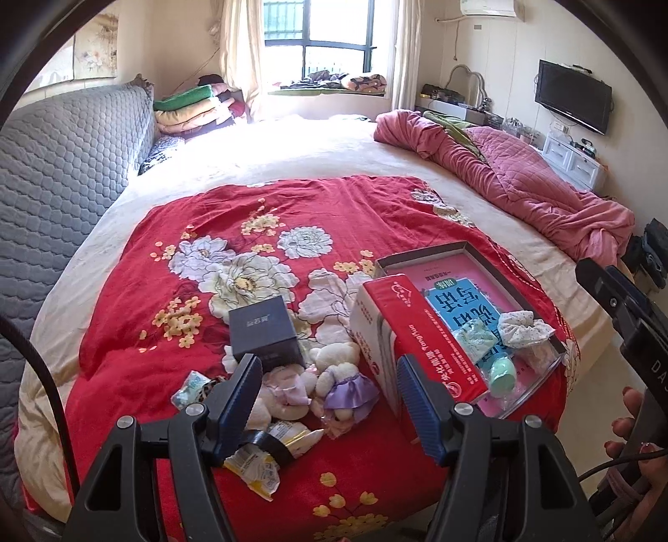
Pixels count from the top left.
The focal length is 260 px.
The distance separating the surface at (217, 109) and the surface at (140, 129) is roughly 636 mm.
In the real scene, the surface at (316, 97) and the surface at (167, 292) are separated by 2868 mm, point to point.
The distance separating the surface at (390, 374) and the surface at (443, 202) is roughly 604 mm.
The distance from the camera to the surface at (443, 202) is 668 mm.
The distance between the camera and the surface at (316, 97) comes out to 2256 mm.
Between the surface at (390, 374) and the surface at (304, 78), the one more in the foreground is the surface at (390, 374).
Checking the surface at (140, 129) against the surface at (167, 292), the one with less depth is the surface at (167, 292).
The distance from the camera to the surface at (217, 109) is 1327 mm.
